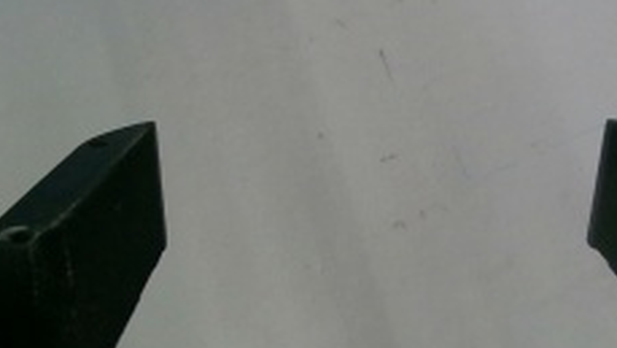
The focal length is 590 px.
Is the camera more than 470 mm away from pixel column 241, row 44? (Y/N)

N

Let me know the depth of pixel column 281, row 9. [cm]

24.6 cm

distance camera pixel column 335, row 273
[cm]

23.5 cm

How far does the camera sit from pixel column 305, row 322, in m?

0.233 m

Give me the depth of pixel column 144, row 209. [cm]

9.4 cm

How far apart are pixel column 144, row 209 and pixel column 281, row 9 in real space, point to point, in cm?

17.1 cm

